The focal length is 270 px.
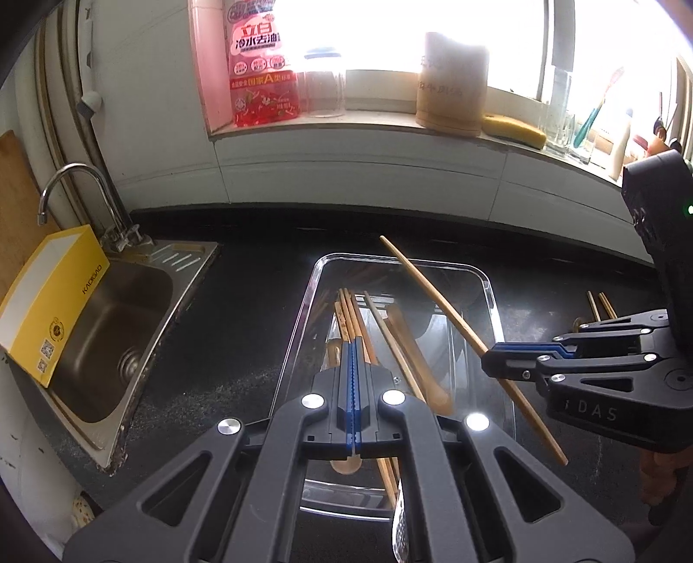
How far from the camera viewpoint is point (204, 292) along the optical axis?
13.68 inches

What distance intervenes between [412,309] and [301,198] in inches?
9.86

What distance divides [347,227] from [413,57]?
30.3 cm

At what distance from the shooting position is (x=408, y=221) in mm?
401

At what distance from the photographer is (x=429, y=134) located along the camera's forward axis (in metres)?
0.308

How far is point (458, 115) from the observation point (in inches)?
10.68

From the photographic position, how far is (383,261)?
319mm

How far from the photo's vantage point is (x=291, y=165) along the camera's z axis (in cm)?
37.5

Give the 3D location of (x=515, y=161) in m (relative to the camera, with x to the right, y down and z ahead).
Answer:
(0.244, -0.173, 0.302)

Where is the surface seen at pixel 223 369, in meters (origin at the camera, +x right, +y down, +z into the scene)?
(-0.141, 0.100, 0.268)

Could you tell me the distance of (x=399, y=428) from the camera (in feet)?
0.233

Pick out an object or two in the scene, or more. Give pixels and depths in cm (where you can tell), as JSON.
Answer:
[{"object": "sponge", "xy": [513, 128], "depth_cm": 28.0}, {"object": "steel sink", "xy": [108, 325]}, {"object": "long wooden chopstick", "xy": [433, 295]}, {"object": "yellow box", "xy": [47, 299]}, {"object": "clear plastic tray", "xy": [484, 283]}]

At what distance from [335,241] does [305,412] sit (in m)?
0.356

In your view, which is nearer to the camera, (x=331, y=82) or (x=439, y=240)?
(x=331, y=82)

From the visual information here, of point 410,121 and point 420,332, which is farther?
point 410,121

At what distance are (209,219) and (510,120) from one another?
54.7 centimetres

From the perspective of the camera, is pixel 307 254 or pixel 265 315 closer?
pixel 265 315

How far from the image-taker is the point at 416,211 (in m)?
0.397
